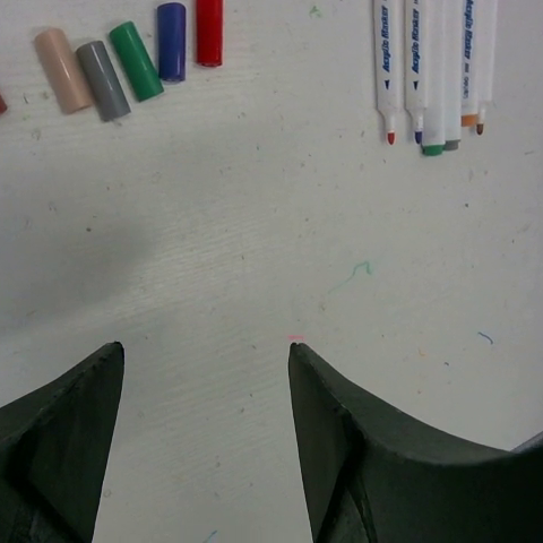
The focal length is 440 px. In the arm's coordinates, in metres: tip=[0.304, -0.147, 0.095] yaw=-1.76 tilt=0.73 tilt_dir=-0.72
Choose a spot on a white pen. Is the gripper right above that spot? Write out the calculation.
White pen: pixel (394, 76)
Going straight down, the gripper lands at: (150, 288)
Offset right in the picture: about 0.138 m
Offset up in the picture: about 0.110 m
Picture right, in the arm's axes = (cos(yaw), sin(yaw)) = (cos(-1.76), sin(-1.76)) = (-0.188, -0.982)
Picture up, in the arm's axes = (-sin(yaw), cos(yaw)) = (0.982, -0.188)
Move = offset right * picture right + offset up * picture up = 0.138 * (-0.188, -0.982) + 0.110 * (0.982, -0.188) = (0.082, -0.156) m
Goal = tip + move = (0.304, -0.147) + (0.082, -0.156) = (0.386, -0.303) m
Distance to move = sqrt(0.082^2 + (-0.156)^2) = 0.176 m
Lined up (within 0.02 m)? 0.176 >= 0.02, so no
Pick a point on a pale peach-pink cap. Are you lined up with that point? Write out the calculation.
Pale peach-pink cap: pixel (60, 62)
Going straight down, the gripper lands at: (150, 288)
Offset right in the picture: about -0.035 m
Offset up in the picture: about 0.100 m
Picture right, in the arm's axes = (cos(yaw), sin(yaw)) = (cos(-1.76), sin(-1.76)) = (-0.188, -0.982)
Picture up, in the arm's axes = (-sin(yaw), cos(yaw)) = (0.982, -0.188)
Move = offset right * picture right + offset up * picture up = -0.035 * (-0.188, -0.982) + 0.100 * (0.982, -0.188) = (0.105, 0.016) m
Goal = tip + move = (0.304, -0.147) + (0.105, 0.016) = (0.409, -0.131) m
Distance to move = sqrt(0.105^2 + 0.016^2) = 0.106 m
Lined up (within 0.02 m)? 0.106 >= 0.02, so no
